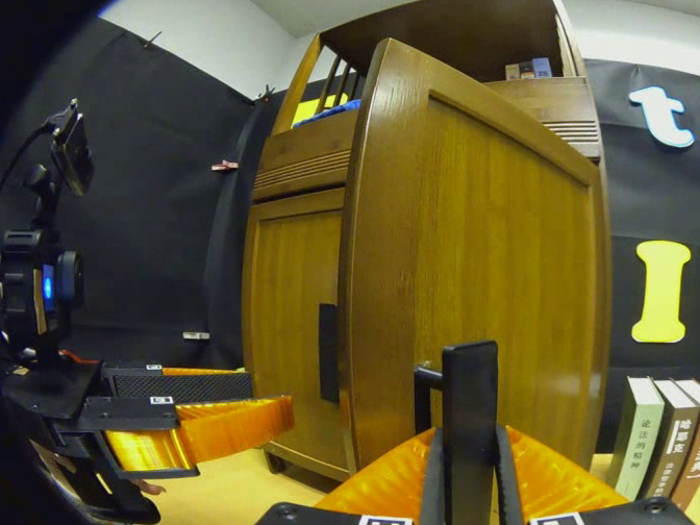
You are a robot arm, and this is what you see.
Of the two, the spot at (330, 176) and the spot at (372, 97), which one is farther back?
The spot at (330, 176).
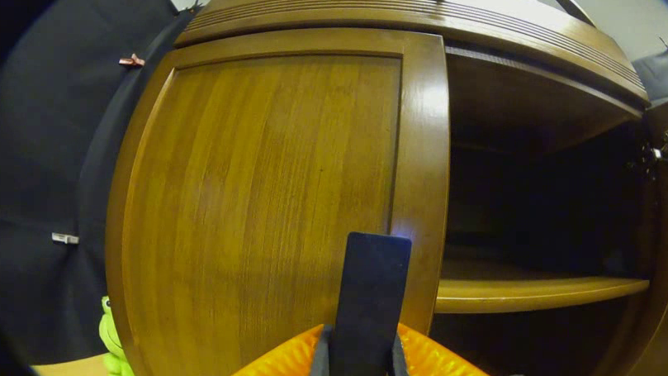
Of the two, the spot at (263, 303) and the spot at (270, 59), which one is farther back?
The spot at (270, 59).
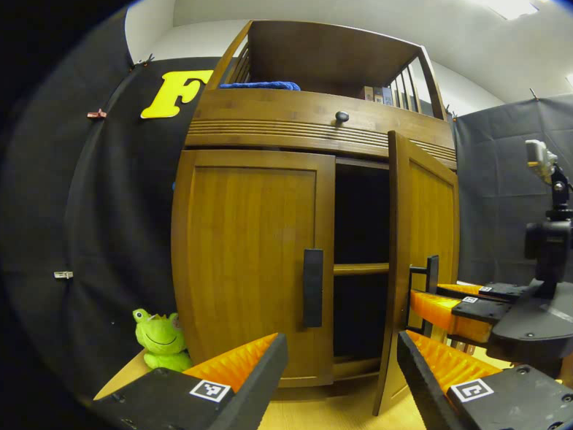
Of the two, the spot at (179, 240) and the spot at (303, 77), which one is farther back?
The spot at (303, 77).
